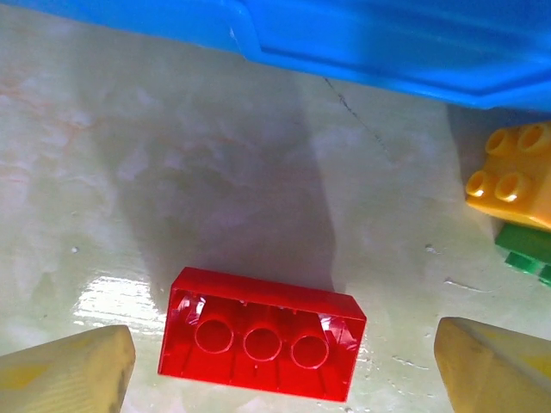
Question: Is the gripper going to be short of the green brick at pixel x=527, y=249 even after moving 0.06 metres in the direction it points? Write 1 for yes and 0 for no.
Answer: 0

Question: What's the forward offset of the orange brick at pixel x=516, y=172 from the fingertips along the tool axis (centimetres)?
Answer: approx. 2.8 centimetres

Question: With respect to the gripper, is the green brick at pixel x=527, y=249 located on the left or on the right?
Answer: right

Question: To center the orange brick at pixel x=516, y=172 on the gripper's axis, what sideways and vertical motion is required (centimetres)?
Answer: 7.2 centimetres to the right / 3.9 centimetres up

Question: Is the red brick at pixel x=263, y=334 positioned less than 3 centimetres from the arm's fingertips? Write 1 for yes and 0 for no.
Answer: 1

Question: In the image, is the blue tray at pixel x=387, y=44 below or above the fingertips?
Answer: above

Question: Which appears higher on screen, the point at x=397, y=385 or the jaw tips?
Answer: the jaw tips

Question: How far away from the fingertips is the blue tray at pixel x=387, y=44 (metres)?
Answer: approx. 0.079 metres

